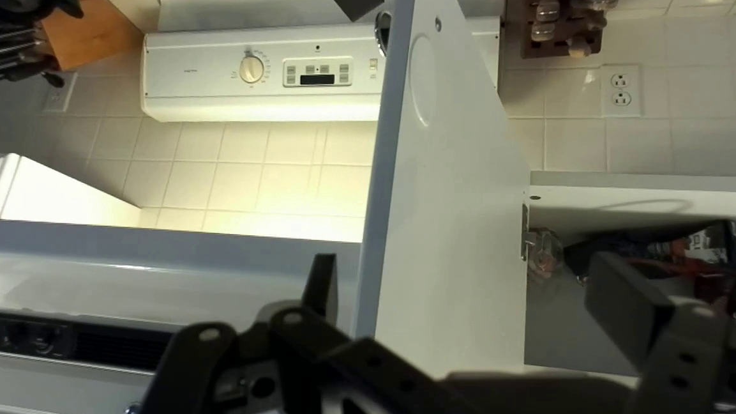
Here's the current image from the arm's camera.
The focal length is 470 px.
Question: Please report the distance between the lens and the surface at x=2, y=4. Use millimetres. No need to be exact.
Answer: 869 millimeters.

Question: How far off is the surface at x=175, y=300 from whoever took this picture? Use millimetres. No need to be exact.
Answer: 547 millimeters.

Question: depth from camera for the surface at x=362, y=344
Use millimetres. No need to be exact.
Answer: 97 millimeters.

